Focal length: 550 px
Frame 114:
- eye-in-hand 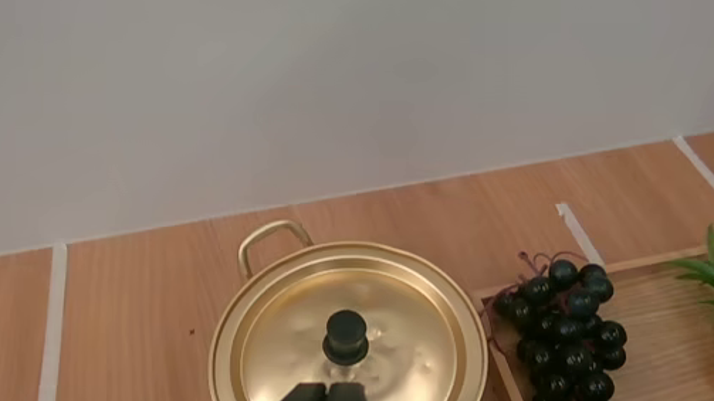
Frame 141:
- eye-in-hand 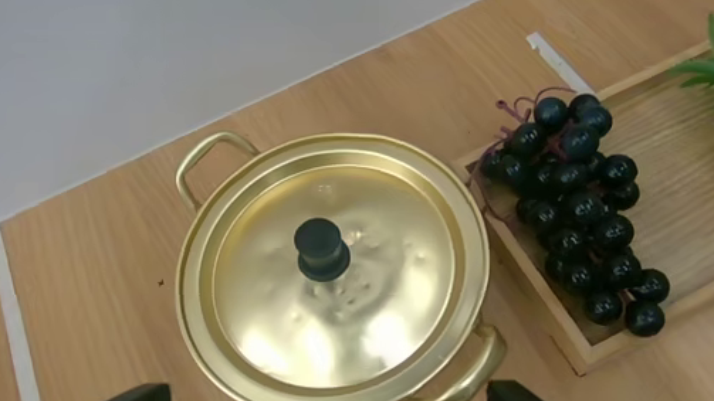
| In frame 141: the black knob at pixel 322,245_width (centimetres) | 2.4 |
